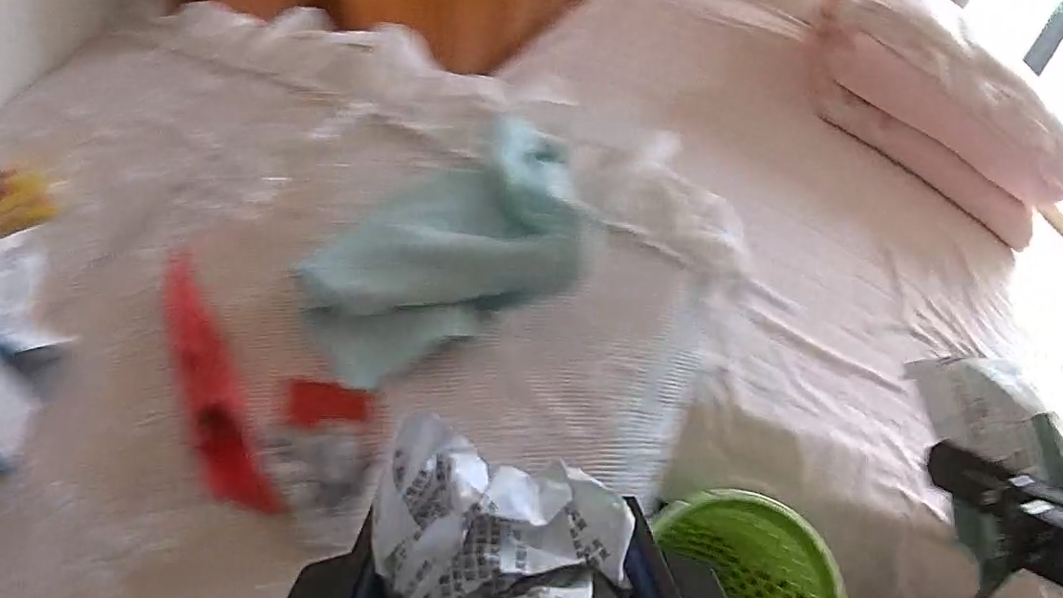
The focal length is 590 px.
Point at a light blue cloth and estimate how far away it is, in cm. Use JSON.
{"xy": [480, 238], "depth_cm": 26.7}
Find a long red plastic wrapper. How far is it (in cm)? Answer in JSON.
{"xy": [199, 351], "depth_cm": 24.5}
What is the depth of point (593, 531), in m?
0.097
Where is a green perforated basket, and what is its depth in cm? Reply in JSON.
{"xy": [772, 563], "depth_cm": 61.3}
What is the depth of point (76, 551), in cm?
20.4
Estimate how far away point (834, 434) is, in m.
0.657
